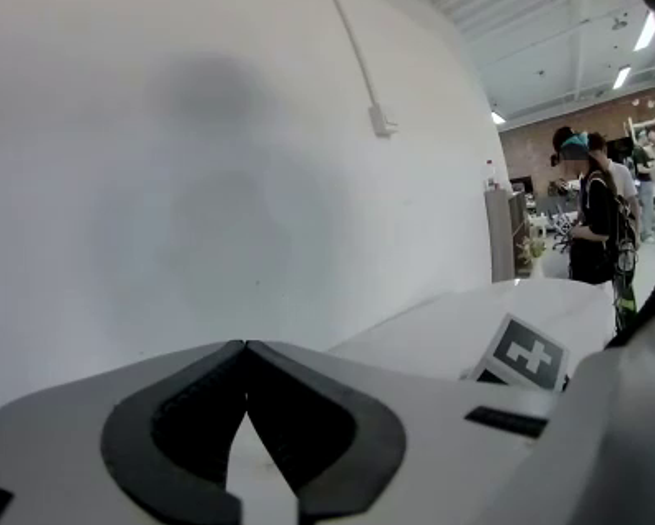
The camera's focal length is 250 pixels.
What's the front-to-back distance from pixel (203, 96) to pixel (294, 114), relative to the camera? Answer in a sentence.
I'd say 14.6 centimeters.
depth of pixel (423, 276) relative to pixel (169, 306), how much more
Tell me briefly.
Something like 54.3 centimeters.
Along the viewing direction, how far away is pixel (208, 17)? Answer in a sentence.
I'd say 35.6 centimeters.
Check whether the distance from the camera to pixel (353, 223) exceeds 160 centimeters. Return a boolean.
False
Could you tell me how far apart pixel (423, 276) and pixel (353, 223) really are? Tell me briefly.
~39.9 centimeters
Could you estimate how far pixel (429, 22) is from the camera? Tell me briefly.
124.0 centimeters, roughly.
